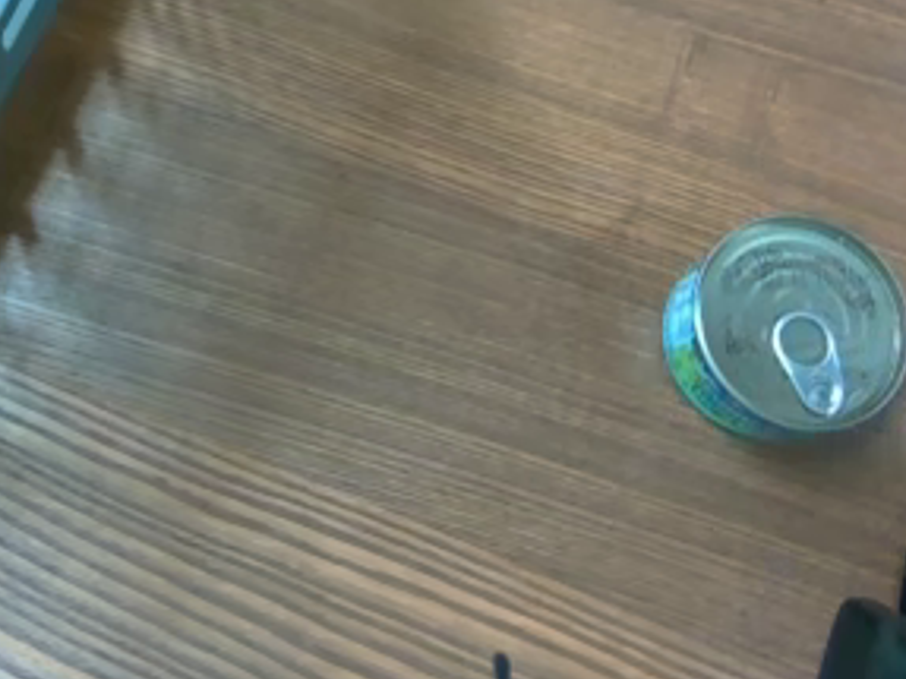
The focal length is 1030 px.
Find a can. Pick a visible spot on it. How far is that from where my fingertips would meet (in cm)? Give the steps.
Where the fingertips would meet: pixel (300, 659), depth ~ 9.5 cm
Can: pixel (790, 314), depth ~ 34.6 cm
Forward = object depth - fingertip depth = 34.6 - 9.5 = 25.1 cm
Right of the fingertips ~ 16.4 cm
Down from the fingertips ~ -2.8 cm
Distance = sqrt(forward**2 + right**2 + down**2) = sqrt(25.1**2 + 16.4**2 + (-2.8)**2) = 30.1 cm
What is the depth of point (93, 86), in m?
0.394
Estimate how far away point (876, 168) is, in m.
0.395
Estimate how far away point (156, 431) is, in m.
0.361
